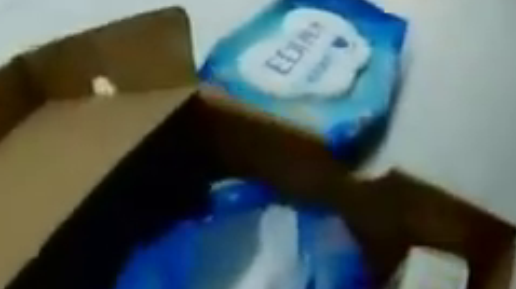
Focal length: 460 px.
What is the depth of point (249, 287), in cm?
18.2
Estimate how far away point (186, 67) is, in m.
0.209
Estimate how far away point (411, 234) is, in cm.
18.6
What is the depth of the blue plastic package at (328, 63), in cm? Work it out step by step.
Physical size ≈ 11.9 cm
Edges: (248, 21), (391, 97)
Size in pixels = √((391 − 248)² + (97 − 21)²) = 162 px
Depth = focal length × physical size / size in pixels = 460 × 11.9 / 162 = 33.8 cm
